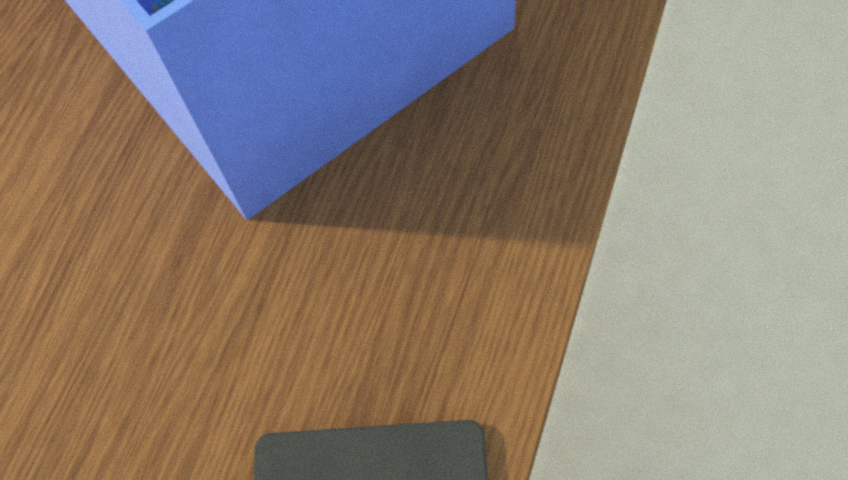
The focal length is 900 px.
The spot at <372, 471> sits 57 centimetres from the camera.
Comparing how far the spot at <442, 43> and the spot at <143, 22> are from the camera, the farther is the spot at <442, 43>.
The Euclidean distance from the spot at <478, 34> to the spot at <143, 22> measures 30 centimetres.
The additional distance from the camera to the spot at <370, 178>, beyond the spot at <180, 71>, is 17 centimetres.
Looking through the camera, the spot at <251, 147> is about 60 centimetres away.
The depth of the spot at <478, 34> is 69 centimetres.
